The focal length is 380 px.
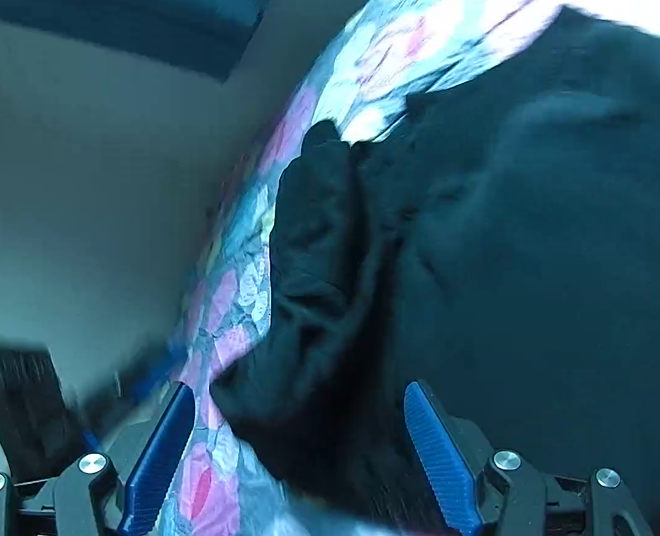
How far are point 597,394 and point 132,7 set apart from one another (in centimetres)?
80.7

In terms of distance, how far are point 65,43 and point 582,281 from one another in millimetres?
1206

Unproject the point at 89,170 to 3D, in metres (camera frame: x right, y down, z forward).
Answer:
(-0.814, -0.348, 1.066)

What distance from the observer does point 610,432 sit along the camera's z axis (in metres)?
0.079

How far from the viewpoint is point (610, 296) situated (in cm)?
9.4

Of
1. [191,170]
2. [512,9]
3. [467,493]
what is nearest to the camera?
[467,493]

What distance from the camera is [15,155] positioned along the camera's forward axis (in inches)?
35.94

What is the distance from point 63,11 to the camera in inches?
19.04

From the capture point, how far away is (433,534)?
135 millimetres

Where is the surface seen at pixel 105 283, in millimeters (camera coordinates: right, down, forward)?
(-708, 41, 1041)

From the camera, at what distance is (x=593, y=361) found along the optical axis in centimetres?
9.3

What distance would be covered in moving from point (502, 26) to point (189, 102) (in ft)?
3.141

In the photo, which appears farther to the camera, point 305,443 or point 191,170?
point 191,170

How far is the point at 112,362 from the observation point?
0.991 meters

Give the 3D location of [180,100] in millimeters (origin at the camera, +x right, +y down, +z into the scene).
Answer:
(-418, -488, 944)

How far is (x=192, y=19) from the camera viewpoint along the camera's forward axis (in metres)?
0.544

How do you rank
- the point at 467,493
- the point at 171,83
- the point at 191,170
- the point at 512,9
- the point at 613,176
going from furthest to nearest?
1. the point at 191,170
2. the point at 171,83
3. the point at 512,9
4. the point at 613,176
5. the point at 467,493

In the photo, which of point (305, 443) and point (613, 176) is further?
point (305, 443)

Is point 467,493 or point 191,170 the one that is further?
point 191,170

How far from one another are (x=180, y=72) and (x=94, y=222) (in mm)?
571

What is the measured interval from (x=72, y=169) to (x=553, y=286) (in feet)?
4.476

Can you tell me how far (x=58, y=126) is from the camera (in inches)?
39.27

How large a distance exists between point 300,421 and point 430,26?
0.363 m
